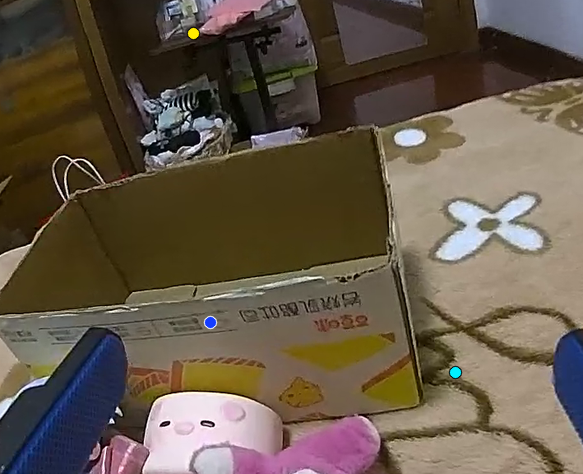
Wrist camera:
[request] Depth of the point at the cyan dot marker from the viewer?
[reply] 29 cm
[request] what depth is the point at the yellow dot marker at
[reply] 129 cm
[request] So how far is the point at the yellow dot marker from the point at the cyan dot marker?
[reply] 125 cm
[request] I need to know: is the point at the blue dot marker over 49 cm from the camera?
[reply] no
